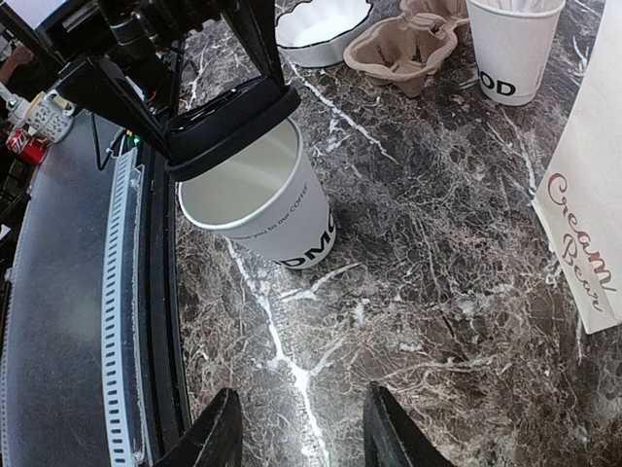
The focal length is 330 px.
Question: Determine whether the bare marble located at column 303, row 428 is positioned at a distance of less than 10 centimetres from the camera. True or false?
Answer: false

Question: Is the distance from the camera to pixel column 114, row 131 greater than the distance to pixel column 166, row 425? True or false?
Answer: true

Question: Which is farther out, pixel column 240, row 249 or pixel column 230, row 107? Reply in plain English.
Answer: Between pixel column 240, row 249 and pixel column 230, row 107, the more distant from the lens is pixel column 240, row 249.

